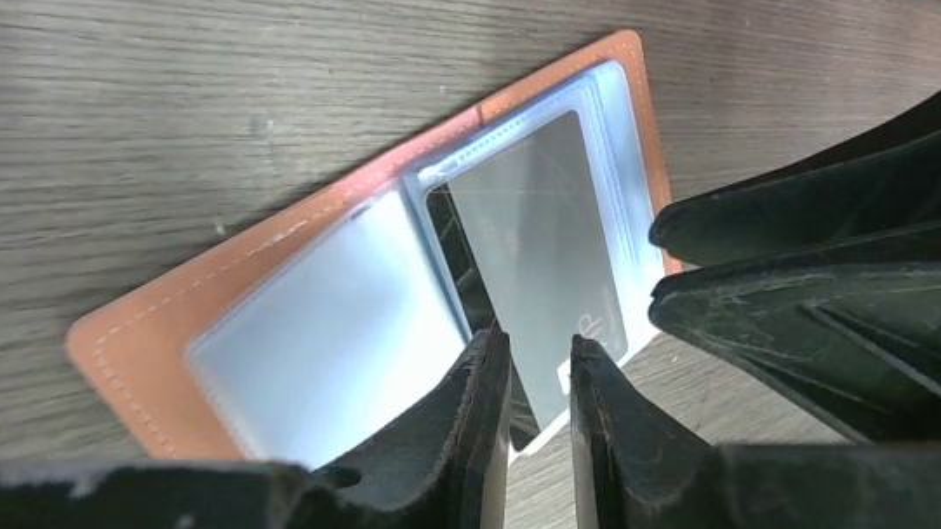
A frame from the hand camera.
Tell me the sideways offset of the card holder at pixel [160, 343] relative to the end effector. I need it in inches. 2.9 inches to the left
